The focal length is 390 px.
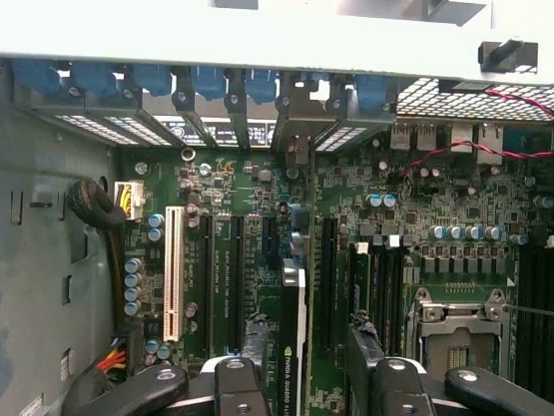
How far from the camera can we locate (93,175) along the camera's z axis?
230mm

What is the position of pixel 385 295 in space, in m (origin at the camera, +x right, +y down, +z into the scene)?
(0.074, 0.060, 0.266)

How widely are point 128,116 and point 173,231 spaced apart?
0.102 meters

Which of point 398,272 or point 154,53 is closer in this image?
point 154,53

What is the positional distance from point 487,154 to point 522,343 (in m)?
0.142

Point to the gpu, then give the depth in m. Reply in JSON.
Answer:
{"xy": [292, 347], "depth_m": 0.198}

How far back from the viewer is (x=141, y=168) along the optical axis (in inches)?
10.27

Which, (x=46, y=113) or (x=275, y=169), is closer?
(x=46, y=113)

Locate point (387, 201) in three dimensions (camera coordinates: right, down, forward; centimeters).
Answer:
(7.5, -0.5, 26.2)

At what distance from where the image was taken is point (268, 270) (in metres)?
0.266

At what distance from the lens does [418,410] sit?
0.080 m

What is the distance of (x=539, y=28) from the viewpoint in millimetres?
293

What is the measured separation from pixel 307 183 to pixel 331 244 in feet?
0.146

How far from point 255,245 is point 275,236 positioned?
0.60 inches

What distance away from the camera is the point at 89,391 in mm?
201

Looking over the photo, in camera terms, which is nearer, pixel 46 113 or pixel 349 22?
pixel 349 22

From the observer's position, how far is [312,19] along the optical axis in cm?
11.6

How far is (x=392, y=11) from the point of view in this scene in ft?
0.933
